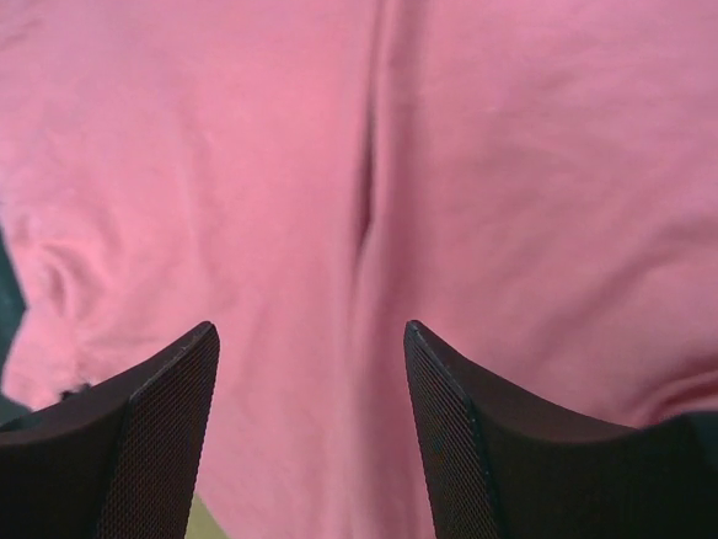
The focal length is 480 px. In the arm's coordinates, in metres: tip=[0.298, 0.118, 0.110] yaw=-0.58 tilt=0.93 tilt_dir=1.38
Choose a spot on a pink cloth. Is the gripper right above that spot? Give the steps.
Pink cloth: pixel (309, 161)
Going straight down, the gripper lands at: (404, 302)
Gap right in the picture ≈ -0.050 m
Gap up in the picture ≈ 0.071 m
Picture right, in the arm's axes = (cos(yaw), sin(yaw)) = (cos(-0.58), sin(-0.58)) = (0.836, -0.548)
Picture up, in the arm's axes = (-sin(yaw), cos(yaw)) = (0.548, 0.836)
Move = gap right * picture right + gap up * picture up = -0.050 * (0.836, -0.548) + 0.071 * (0.548, 0.836) = (-0.003, 0.087) m
New position = tip + move = (0.298, 0.118) + (-0.003, 0.087) = (0.295, 0.205) m
Length of the move = sqrt((-0.003)^2 + 0.087^2) = 0.087 m
Lined up (within 0.02 m)? 0.087 >= 0.02, so no
